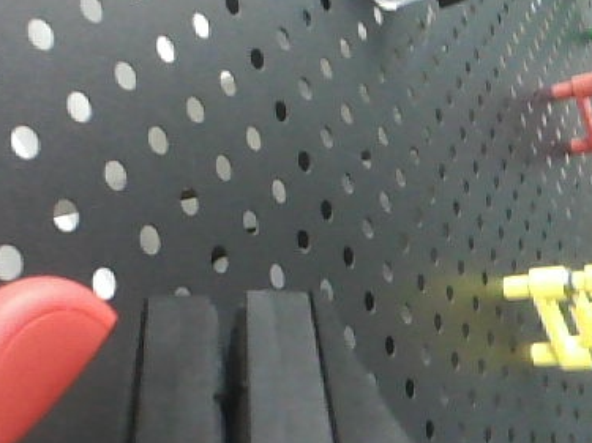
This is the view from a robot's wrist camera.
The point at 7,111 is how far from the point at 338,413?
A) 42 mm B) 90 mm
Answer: B)
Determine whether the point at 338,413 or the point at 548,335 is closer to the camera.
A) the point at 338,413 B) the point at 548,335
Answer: A)
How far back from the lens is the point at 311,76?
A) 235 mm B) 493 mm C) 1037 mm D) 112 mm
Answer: A)
